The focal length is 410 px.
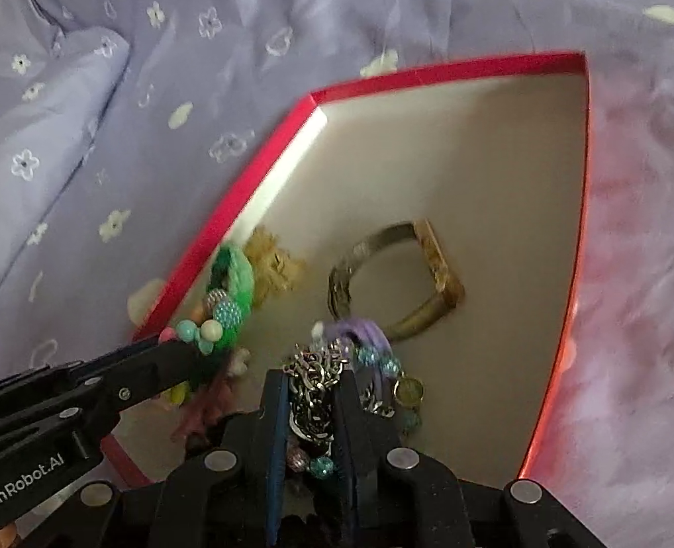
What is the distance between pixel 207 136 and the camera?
0.366 meters

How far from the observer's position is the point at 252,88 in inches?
15.07

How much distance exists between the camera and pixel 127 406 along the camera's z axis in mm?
137

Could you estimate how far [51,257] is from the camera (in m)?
0.401

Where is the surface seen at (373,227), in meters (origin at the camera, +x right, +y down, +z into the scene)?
(0.019, -0.024, 0.214)

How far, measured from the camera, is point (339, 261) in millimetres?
211

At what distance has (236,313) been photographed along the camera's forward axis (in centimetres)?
19.1

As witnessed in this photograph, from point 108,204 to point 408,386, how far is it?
15.51 inches

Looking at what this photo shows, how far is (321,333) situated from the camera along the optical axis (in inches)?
6.37

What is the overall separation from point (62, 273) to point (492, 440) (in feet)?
1.388

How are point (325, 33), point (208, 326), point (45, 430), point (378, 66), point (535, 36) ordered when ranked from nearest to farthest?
point (45, 430), point (208, 326), point (535, 36), point (378, 66), point (325, 33)

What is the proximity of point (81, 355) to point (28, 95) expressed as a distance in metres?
0.504

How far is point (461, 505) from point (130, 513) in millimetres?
66

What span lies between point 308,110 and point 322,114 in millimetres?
12

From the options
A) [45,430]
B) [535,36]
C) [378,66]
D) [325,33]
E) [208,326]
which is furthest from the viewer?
[325,33]

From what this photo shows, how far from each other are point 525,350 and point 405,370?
0.047 metres

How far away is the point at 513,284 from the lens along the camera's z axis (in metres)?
0.153

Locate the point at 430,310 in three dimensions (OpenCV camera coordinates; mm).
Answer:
(36, 14, 155)

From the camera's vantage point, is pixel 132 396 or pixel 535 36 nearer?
pixel 132 396

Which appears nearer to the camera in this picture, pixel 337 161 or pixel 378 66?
pixel 337 161

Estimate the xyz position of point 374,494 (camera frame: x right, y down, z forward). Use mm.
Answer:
(8, 44, 74)

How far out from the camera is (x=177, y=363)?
161 millimetres

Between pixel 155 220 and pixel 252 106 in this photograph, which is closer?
pixel 155 220
